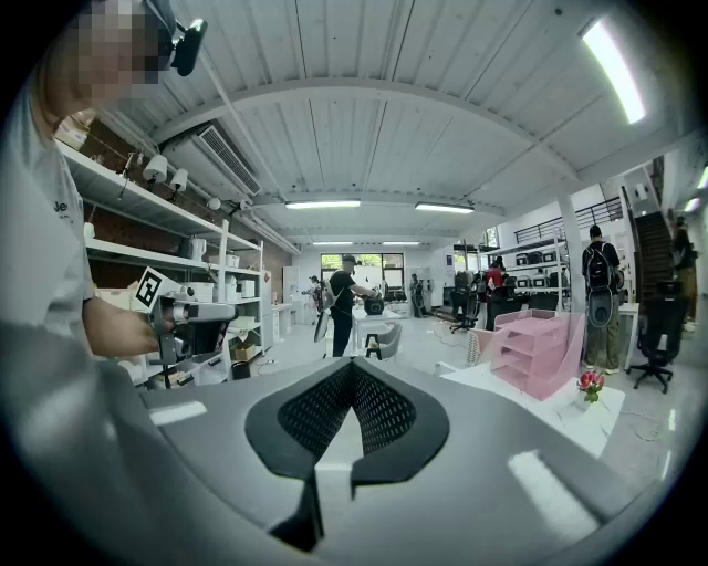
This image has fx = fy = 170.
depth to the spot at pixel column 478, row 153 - 1.64 meters
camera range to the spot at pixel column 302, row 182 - 2.52 meters
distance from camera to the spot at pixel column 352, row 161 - 2.09 meters
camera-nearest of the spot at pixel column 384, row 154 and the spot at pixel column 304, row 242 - The spot at pixel column 384, row 154
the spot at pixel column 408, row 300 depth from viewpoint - 5.40 meters
